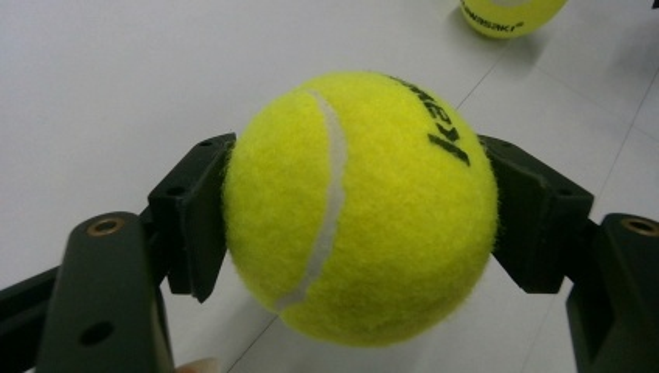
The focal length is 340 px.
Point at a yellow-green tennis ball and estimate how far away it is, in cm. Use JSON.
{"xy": [359, 187], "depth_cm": 6.6}
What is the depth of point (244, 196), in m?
0.078
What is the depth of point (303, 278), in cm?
7.2
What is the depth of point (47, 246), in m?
0.138
